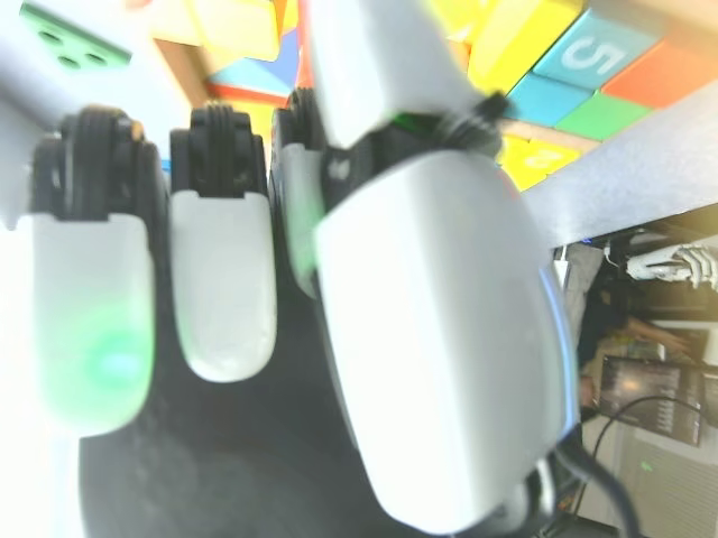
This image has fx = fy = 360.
How far is pixel (651, 272) beyond pixel (649, 184) as seen from the camera?
Answer:
~29.9 in.
What's the distance to pixel (81, 64) from the camera position?
Answer:
~8.2 in.
Kindly provide the distance between pixel (102, 61) and pixel (81, 64).
Answer:
~0.7 in.
Is the camera more than 2 in away from pixel (626, 47)? Write 1 for yes and 0 for no.
Answer:
1
Camera-to-pixel (102, 61) range?
Answer:
~8.1 in.
